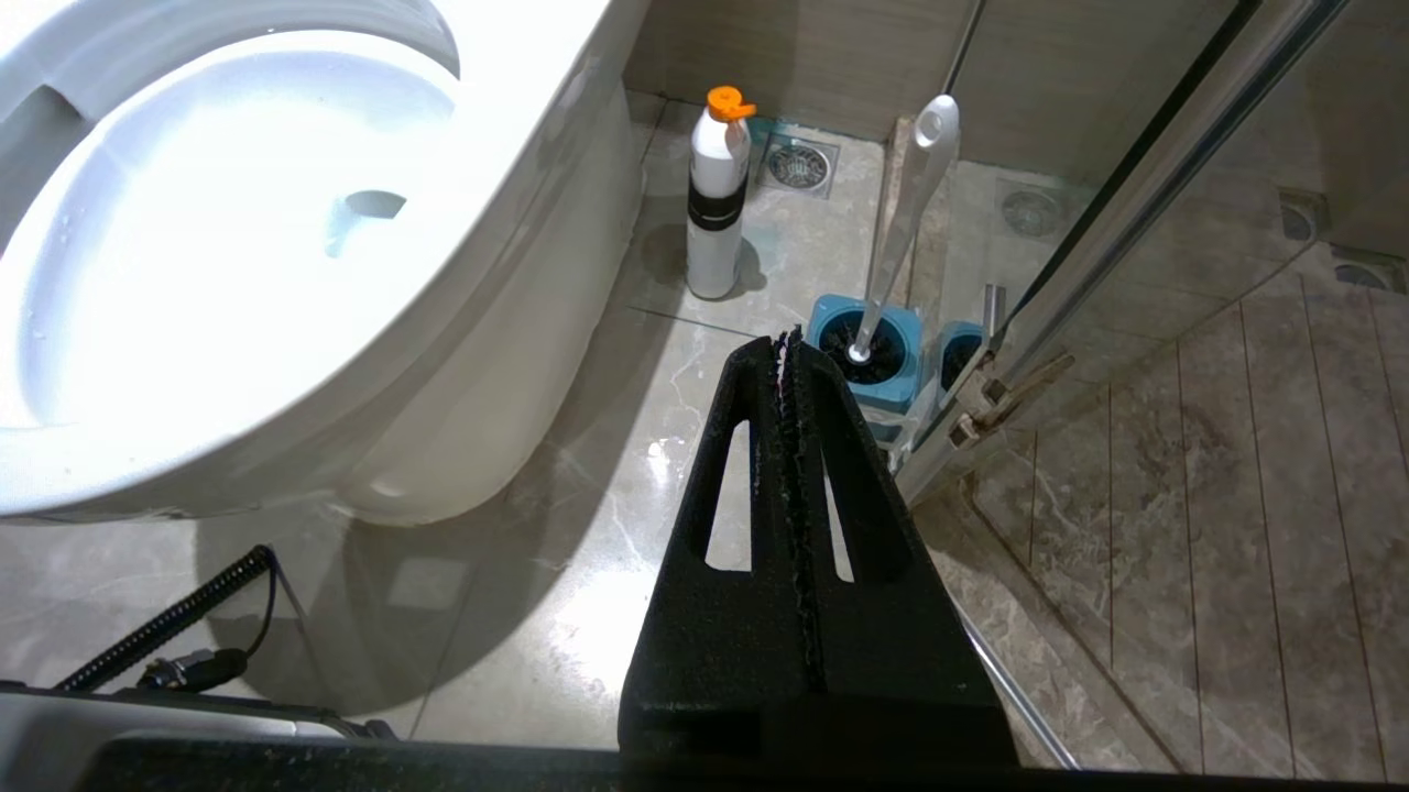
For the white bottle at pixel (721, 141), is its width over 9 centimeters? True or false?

False.

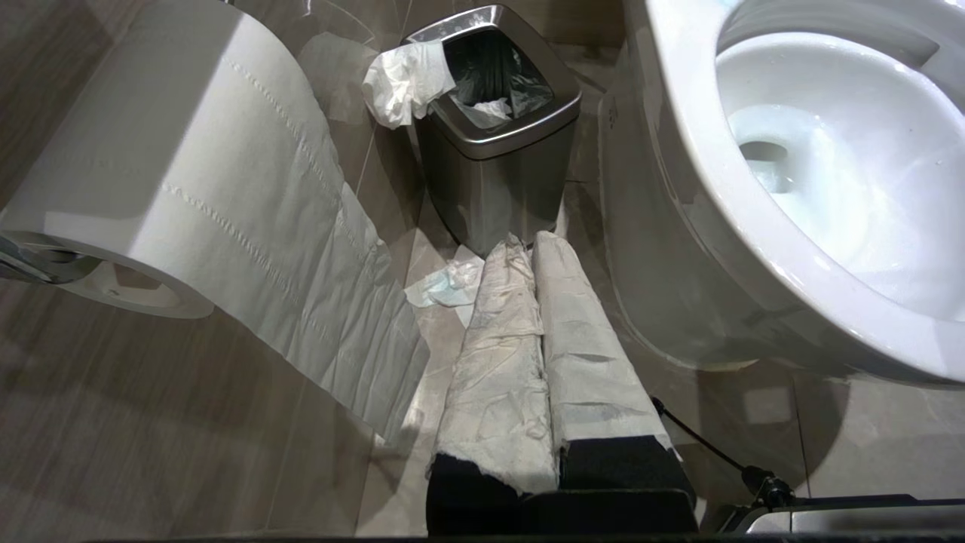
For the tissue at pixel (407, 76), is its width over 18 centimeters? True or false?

False.

